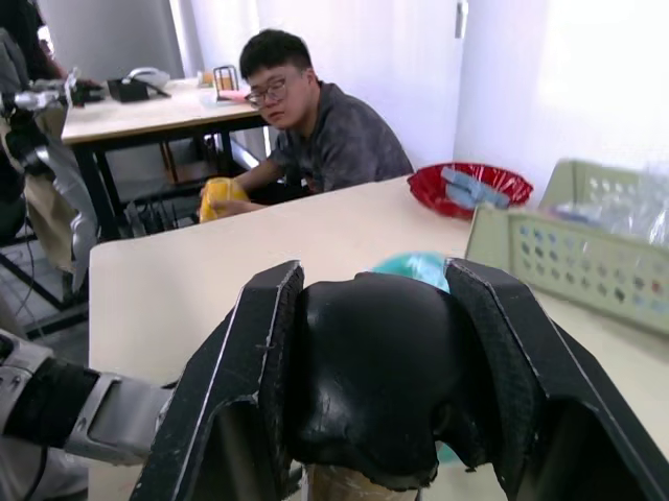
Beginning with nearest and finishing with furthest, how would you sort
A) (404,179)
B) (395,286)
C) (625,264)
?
(395,286)
(625,264)
(404,179)

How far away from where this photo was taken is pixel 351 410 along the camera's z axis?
0.066 m

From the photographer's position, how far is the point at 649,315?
0.450m

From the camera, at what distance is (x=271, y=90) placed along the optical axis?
1052mm

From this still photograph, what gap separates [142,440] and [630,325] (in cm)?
53.1

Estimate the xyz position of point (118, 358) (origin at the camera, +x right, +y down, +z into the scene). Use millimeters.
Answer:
(-264, 138, 488)

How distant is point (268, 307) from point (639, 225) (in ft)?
2.014

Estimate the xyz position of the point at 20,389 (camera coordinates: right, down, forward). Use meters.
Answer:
(-0.224, 0.103, 0.282)

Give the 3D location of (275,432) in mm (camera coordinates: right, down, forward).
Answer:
(-10, 29, 63)

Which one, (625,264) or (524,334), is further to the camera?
(625,264)

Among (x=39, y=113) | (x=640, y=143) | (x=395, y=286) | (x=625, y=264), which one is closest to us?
(x=395, y=286)

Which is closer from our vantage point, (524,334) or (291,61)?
(524,334)

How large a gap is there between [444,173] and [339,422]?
33.71 inches

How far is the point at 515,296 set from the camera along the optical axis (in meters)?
0.071

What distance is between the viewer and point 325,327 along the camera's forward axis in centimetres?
7.6

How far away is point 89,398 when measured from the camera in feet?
0.978

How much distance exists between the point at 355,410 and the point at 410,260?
11.13 inches

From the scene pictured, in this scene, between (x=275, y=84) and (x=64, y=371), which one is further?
(x=275, y=84)

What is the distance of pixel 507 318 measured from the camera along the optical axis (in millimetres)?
67

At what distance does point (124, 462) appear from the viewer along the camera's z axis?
30.6cm

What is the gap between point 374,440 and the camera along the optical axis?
0.062 metres

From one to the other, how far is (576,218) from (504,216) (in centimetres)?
16.4

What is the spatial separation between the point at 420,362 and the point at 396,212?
73.9 cm
